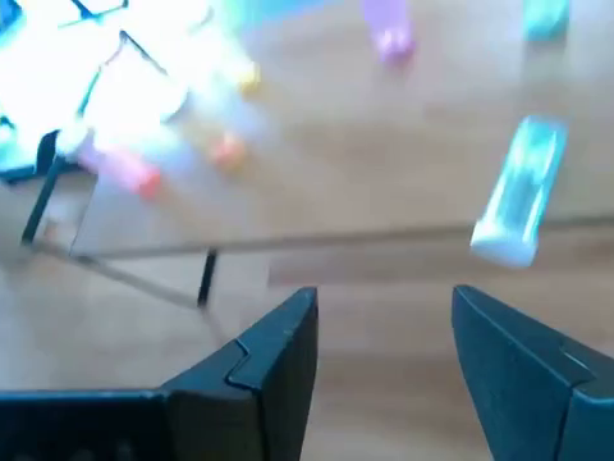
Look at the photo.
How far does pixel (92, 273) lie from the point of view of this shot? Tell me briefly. In this image, the depth of pixel (92, 273) is roughly 55.1cm.
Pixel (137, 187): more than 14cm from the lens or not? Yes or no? yes
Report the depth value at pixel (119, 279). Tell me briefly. Along the camera's viewing axis, pixel (119, 279) is 52.2cm out.
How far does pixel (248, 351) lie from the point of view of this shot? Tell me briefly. The scene depth at pixel (248, 351) is 7.0cm.
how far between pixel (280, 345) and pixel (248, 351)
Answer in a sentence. The segment joining pixel (280, 345) and pixel (248, 351) has a length of 0.5cm.
